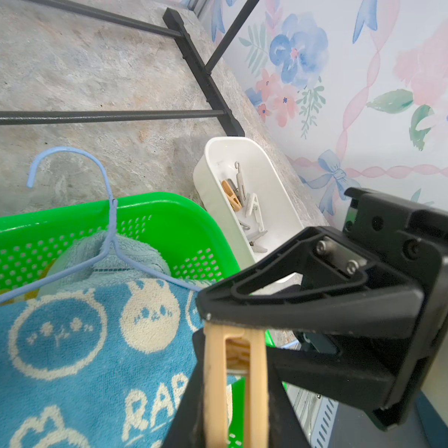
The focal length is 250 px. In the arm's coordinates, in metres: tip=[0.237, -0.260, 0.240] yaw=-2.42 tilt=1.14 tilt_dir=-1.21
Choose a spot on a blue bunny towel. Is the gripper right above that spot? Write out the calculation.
Blue bunny towel: at (44, 350)
Spot straight below the gripper: (140, 380)
Gap right in the picture ≈ -0.059 m
Gap up in the picture ≈ 0.013 m
Picture right, in the arm's axes = (cos(yaw), sin(yaw)) = (cos(-2.42), sin(-2.42)) = (-0.751, -0.661)
Picture up, in the arm's axes = (-sin(yaw), cos(yaw)) = (0.661, -0.751)
Move = gap right · picture right + gap up · picture up = -0.059 · (-0.751, -0.661) + 0.013 · (0.661, -0.751) = (0.053, 0.029) m
New position = tip + move = (0.237, -0.260) + (0.053, 0.029) = (0.290, -0.231) m
Distance to move = √(0.053² + 0.029²) = 0.060 m
Lined up (within 0.02 m)? 0.060 ≥ 0.02, so no
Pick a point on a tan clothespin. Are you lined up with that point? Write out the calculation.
Tan clothespin: at (212, 387)
Spot straight below the gripper: (140, 380)
Gap right in the picture ≈ -0.022 m (measured parallel to the ground, though from here the point appears right of the landing spot)
Gap up in the picture ≈ -0.006 m
Picture right, in the arm's axes = (cos(yaw), sin(yaw)) = (cos(-2.42), sin(-2.42)) = (-0.751, -0.661)
Picture up, in the arm's axes = (-sin(yaw), cos(yaw)) = (0.661, -0.751)
Move = gap right · picture right + gap up · picture up = -0.022 · (-0.751, -0.661) + (-0.006) · (0.661, -0.751) = (0.013, 0.019) m
New position = tip + move = (0.237, -0.260) + (0.013, 0.019) = (0.250, -0.241) m
Distance to move = √(0.013² + 0.019²) = 0.023 m
Lined up (within 0.02 m)? 0.023 ≥ 0.02, so no
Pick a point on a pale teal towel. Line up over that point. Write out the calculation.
Pale teal towel: at (121, 252)
Spot straight below the gripper: (140, 380)
Gap right in the picture ≈ -0.030 m
Gap up in the picture ≈ 0.085 m
Picture right, in the arm's axes = (cos(yaw), sin(yaw)) = (cos(-2.42), sin(-2.42)) = (-0.751, -0.661)
Picture up, in the arm's axes = (-sin(yaw), cos(yaw)) = (0.661, -0.751)
Move = gap right · picture right + gap up · picture up = -0.030 · (-0.751, -0.661) + 0.085 · (0.661, -0.751) = (0.079, -0.044) m
New position = tip + move = (0.237, -0.260) + (0.079, -0.044) = (0.316, -0.304) m
Distance to move = √(0.079² + (-0.044)²) = 0.090 m
Already lined up (within 0.02 m)? 0.090 ≥ 0.02, so no
